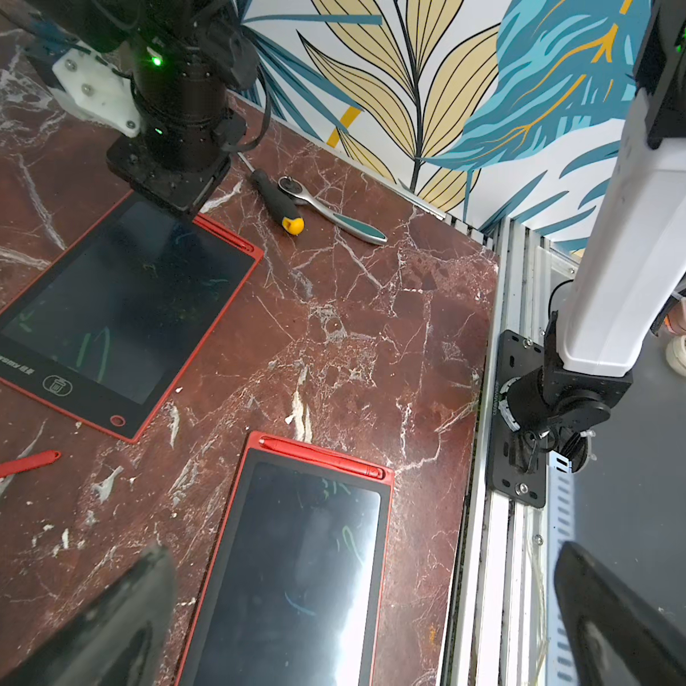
Lateral offset direction of the spare tablet at (320, 454) relative to the TCP: left or right? Tell me briefly.
Pretty sure it's left.

Report the distance the spare tablet at (320, 454) lies ahead of the fingertips along the gripper's heading. Tell me briefly.
21.4 cm or so.

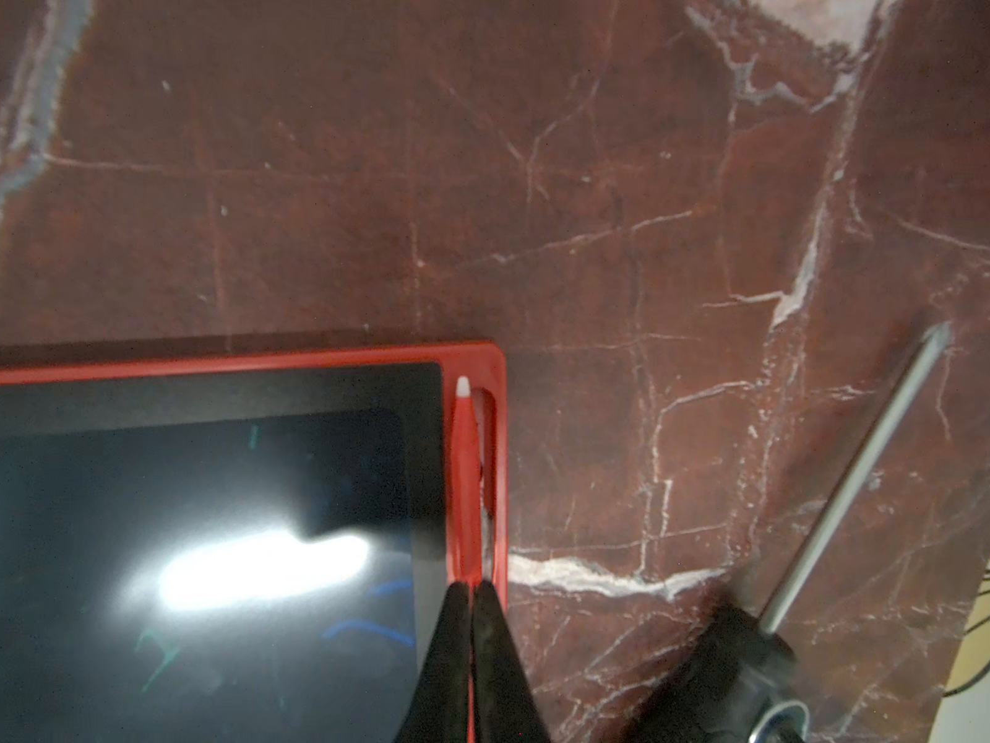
Lateral offset direction of the writing tablet at (208, 368) relative to the TCP: left or right? Tell me briefly.
Pretty sure it's left.

Report the distance the red stylus at (463, 464) lies ahead of the fingertips along the gripper's heading. Tell me briefly.
1.5 cm or so.

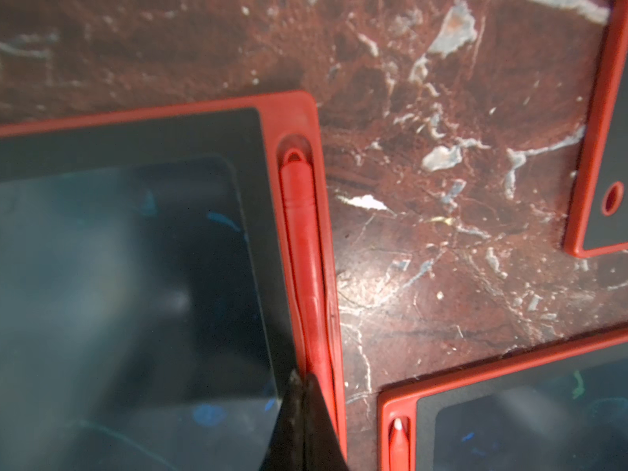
Lateral offset direction of the red-framed writing tablet at (89, 265) relative to the TCP: left or right? Tell me briefly.
Pretty sure it's left.

Report the distance the red stylus at (303, 252) lies ahead of the fingertips along the gripper's heading. Tell me briefly.
0.9 cm or so.

